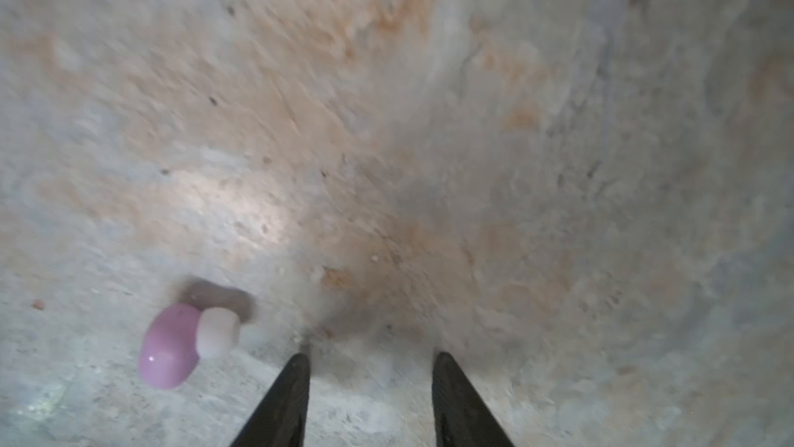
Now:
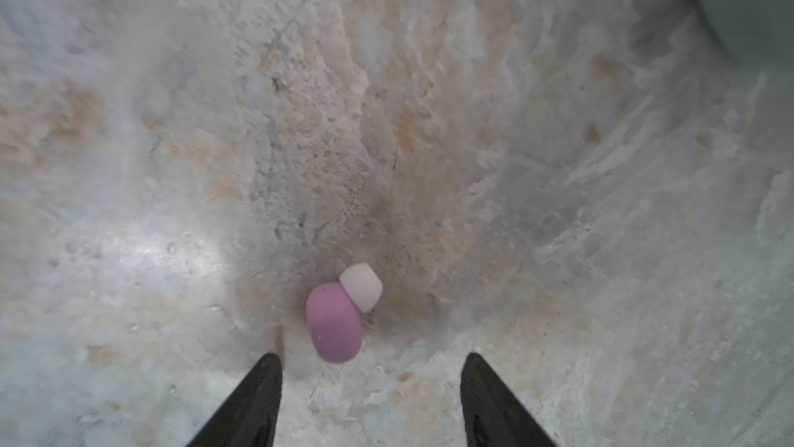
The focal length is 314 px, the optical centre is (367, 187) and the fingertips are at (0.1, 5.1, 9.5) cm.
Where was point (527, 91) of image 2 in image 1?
out of view
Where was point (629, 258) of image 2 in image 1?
out of view
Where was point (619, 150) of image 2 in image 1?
out of view
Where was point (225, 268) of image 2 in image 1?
[488, 210]
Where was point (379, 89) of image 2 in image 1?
[756, 16]
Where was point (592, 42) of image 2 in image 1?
out of view
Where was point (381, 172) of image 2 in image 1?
[709, 125]
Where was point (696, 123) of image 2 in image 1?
out of view
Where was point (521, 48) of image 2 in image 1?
out of view
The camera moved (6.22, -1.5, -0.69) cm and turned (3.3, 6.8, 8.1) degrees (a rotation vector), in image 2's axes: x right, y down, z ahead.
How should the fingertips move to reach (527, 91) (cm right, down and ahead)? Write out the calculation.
Match in image 1: out of view, so can't triangulate
Depth by eye ≈ 8.6 cm
Right of the camera = (x − centre x) × depth / focal length = (527 − 367) × 8.6 / 314 = 4.4 cm
Down from the camera = (y − centre y) × depth / focal length = (91 − 187) × 8.6 / 314 = -2.6 cm
Offset = (right, down, depth) − fingertips = (4.4, -2.6, 8.6) − (0.1, 5.1, 9.5) = (4.3, -7.7, -0.9) cm
Is that point where the fingertips would close? no
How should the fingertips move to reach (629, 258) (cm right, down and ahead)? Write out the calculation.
Match in image 1: out of view, so can't triangulate
Depth by eye ≈ 10.9 cm
Right of the camera ≈ 9.1 cm
Down from the camera ≈ 2.3 cm
Offset = (right, down, depth) − fingertips = (9.1, 2.3, 10.9) − (0.1, 5.1, 9.5) = (9.0, -2.8, 1.4) cm
Is that point where the fingertips would close? no
